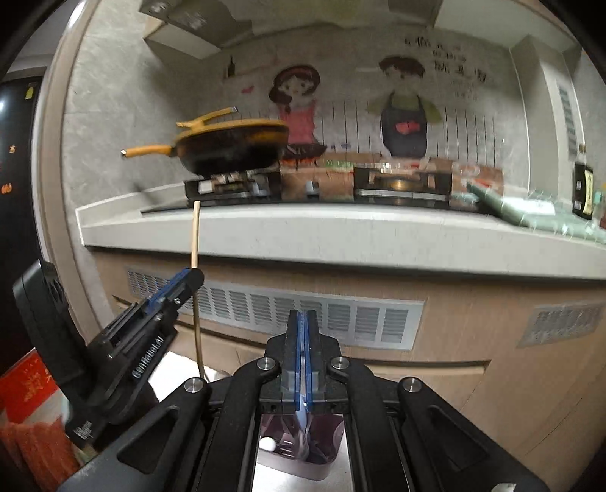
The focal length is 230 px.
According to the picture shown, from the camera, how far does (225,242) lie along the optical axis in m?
0.283

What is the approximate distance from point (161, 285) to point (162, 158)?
57.9 cm

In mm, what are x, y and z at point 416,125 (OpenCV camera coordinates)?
(391, -444, 628)

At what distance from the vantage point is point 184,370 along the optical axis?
425 mm

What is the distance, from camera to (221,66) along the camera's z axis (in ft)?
2.339

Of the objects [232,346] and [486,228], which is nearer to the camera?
[486,228]

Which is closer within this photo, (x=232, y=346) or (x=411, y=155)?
(x=232, y=346)

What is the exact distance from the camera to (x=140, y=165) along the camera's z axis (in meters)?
0.613

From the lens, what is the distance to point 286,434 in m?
0.230

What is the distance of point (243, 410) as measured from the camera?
0.058 m

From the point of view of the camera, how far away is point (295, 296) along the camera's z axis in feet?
1.012

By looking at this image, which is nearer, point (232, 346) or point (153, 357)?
point (153, 357)

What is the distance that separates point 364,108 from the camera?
0.660 meters

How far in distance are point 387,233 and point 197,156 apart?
0.457 m

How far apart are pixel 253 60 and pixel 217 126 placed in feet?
1.922

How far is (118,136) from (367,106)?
2.736 ft

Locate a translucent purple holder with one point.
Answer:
[303,435]

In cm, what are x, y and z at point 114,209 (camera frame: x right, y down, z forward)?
(-56.8, -14.2, 53.3)
